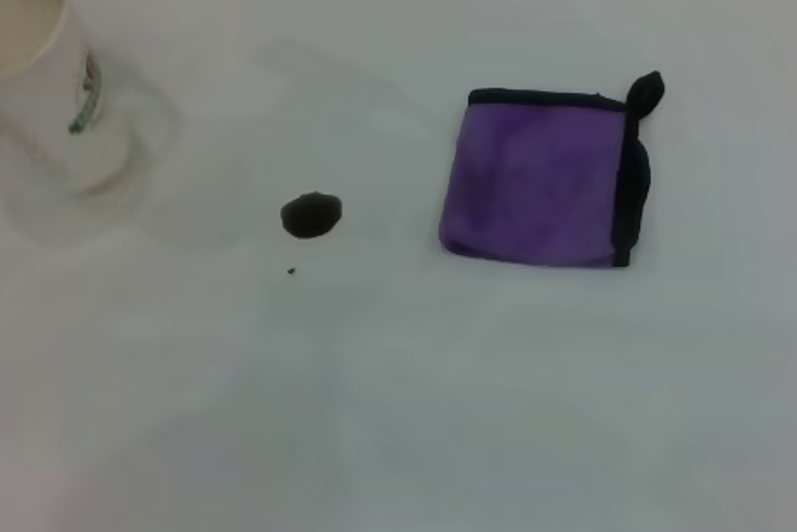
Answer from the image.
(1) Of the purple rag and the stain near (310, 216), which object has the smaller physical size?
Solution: The stain.
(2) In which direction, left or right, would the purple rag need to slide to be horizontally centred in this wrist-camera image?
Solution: Left.
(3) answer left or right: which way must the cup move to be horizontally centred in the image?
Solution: Right.
